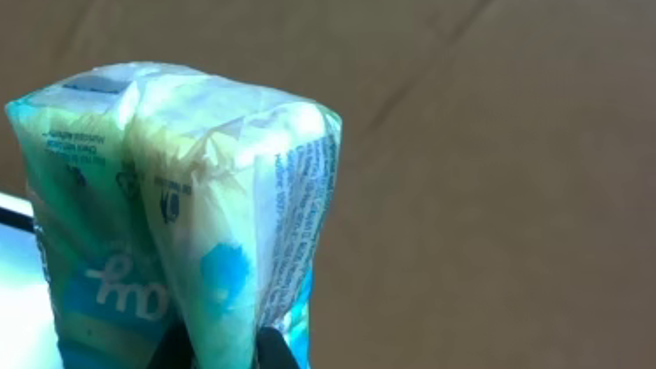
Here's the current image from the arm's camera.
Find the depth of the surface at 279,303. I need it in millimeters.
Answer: Somewhere near 94 millimeters.
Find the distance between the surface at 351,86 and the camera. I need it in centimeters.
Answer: Its depth is about 26.6 centimeters.
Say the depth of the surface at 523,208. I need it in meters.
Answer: Approximately 0.306 meters.
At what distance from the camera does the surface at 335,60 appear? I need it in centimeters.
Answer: Maybe 25.8 centimeters.
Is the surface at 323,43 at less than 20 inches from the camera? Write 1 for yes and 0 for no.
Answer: 1
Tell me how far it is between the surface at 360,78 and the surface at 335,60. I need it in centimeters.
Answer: Approximately 1.4 centimeters.
